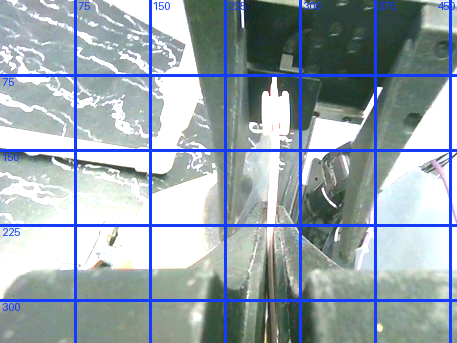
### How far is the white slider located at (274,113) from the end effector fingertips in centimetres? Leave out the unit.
4.4

